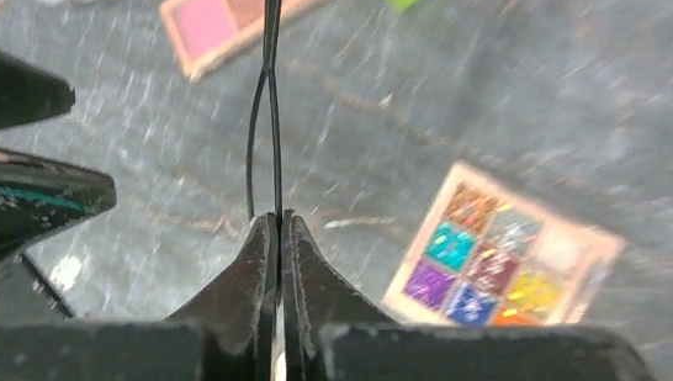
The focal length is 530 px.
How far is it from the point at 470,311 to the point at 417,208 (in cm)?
4.9

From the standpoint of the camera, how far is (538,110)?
23.3 cm

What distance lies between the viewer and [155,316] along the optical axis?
29.2 cm

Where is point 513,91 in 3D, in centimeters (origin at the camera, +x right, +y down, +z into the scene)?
(7.6, -4.3, 23.6)

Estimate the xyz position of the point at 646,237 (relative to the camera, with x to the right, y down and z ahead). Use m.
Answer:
(0.121, 0.018, 0.222)

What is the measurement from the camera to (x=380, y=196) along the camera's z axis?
0.833ft

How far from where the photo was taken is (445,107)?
245mm

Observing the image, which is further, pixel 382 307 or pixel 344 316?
pixel 382 307

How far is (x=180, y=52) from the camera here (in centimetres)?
27.9

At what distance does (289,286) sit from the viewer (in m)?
0.10

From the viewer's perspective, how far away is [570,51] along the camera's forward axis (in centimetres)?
23.0

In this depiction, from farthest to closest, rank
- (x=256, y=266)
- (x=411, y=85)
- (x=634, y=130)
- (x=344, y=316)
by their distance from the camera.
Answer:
(x=411, y=85) > (x=634, y=130) > (x=256, y=266) > (x=344, y=316)

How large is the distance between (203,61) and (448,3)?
0.411 feet

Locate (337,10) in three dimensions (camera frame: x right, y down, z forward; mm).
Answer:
(0, -89, 260)

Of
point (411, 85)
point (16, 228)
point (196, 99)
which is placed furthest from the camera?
point (196, 99)

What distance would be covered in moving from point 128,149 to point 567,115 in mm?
227

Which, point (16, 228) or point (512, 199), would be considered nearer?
point (16, 228)

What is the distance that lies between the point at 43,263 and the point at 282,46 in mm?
202

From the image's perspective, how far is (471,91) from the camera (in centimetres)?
24.2

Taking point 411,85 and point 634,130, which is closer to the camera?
point 634,130

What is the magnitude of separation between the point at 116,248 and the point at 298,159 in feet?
0.41

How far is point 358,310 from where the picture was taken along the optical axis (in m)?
0.09

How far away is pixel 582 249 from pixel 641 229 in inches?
0.93
